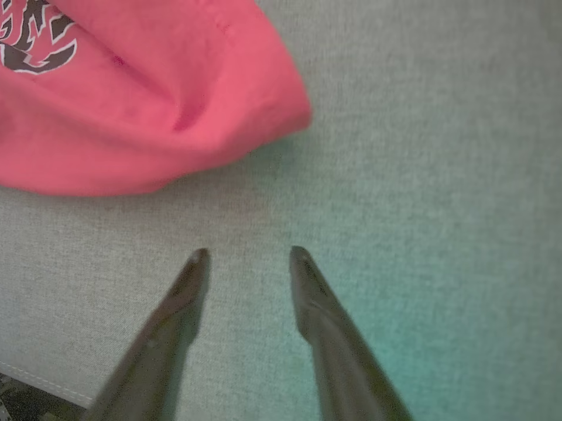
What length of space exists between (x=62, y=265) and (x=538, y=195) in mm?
230

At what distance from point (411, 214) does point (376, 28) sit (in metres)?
0.088

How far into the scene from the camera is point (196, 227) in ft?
0.459

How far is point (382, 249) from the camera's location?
12.2cm

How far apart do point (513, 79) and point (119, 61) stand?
191mm

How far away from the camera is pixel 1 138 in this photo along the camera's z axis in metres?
0.163

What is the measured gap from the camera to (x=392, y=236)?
122 mm

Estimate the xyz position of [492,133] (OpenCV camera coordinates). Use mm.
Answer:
(82, -30, 123)

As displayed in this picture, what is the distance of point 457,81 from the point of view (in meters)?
0.130

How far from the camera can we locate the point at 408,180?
0.410ft

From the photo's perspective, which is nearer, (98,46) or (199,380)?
(199,380)

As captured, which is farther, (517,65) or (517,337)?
(517,65)

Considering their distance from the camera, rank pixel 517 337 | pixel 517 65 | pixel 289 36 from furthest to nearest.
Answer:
pixel 289 36
pixel 517 65
pixel 517 337

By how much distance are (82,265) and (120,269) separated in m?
0.027

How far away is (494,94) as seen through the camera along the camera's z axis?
12.6cm

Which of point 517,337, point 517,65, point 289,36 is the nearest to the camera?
point 517,337

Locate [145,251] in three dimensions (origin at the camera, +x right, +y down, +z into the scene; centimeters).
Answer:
(-7.1, 2.1, 14.4)

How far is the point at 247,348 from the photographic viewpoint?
12.7cm

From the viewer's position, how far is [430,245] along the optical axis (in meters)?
0.119

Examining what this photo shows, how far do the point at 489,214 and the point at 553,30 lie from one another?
3.22 inches

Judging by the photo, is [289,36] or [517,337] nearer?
[517,337]

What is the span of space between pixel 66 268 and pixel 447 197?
198mm

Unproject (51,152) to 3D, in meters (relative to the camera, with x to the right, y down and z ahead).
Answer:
(-0.130, -0.034, 0.151)
